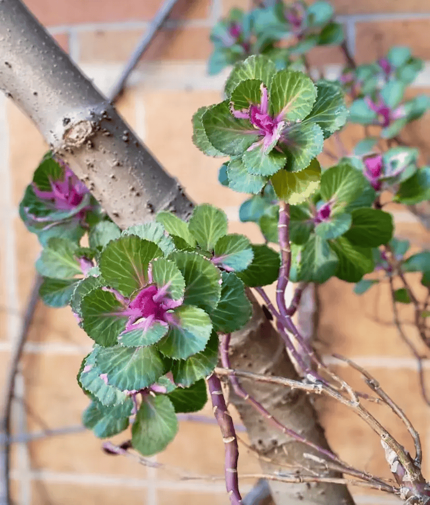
Input: gripper aperture needed for the purple plant center at <64, 192>, in cm? A rough figure will do.
Output: 5 cm.
Input: How much does the orange brick at <155, 51> measure along its longest side, in cm? A rough figure will do.
Output: 20 cm.
Input: Determine the length of the green leaf at <130, 366>. Answer in cm. A rough figure will do.
Output: 5 cm.
